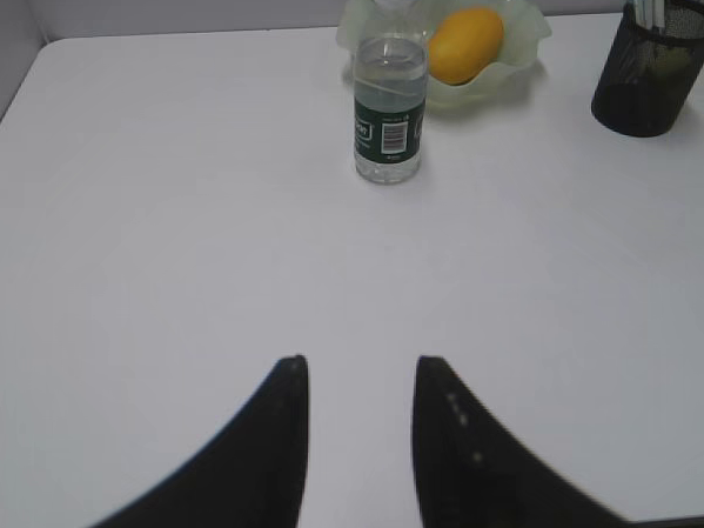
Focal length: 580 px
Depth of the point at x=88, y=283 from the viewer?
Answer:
about 42.8 centimeters
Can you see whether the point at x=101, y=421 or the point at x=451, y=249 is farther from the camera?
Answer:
the point at x=451, y=249
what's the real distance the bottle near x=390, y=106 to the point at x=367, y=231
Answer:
about 9.9 centimeters
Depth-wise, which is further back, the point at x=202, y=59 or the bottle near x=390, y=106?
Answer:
the point at x=202, y=59
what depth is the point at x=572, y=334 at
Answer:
about 40.2 centimeters
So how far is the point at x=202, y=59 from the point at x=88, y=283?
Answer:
about 32.3 centimeters
